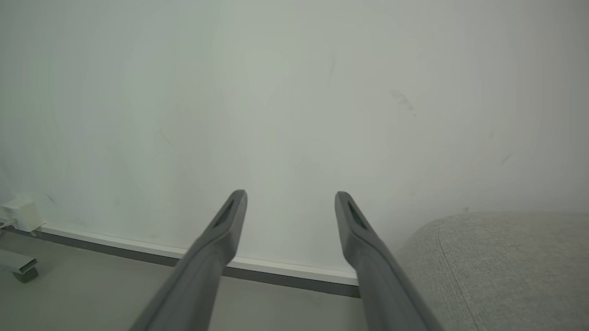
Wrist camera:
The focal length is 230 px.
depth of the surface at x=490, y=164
32.6 cm

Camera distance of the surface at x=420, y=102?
31.0 cm

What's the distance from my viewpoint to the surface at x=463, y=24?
26.0 cm

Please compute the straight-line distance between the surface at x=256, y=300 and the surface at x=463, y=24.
60.1 cm

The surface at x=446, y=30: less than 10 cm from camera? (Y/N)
N

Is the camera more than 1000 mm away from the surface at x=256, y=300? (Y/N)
N

